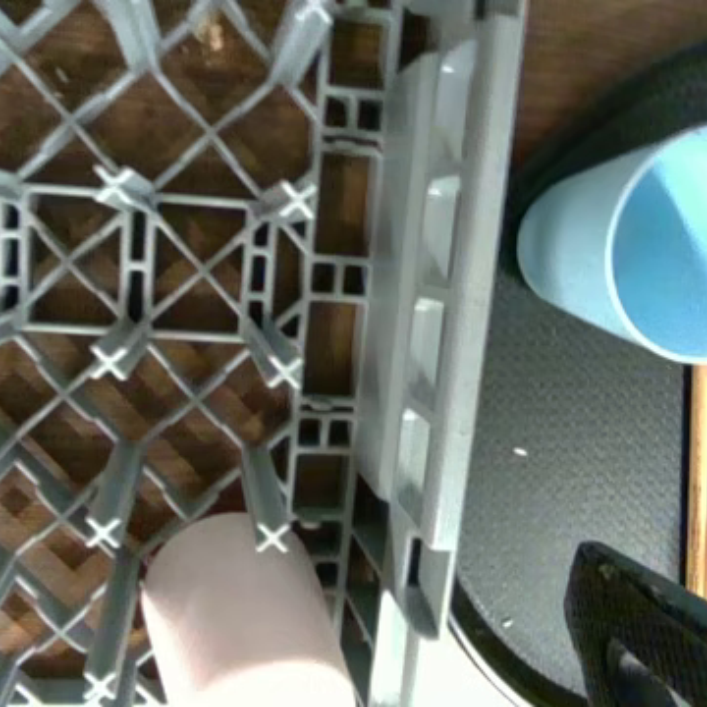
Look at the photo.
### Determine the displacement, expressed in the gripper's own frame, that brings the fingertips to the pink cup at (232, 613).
Left 1.4 centimeters; down 10.3 centimeters; forward 8.6 centimeters.

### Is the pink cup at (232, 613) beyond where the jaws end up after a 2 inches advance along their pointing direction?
Yes.

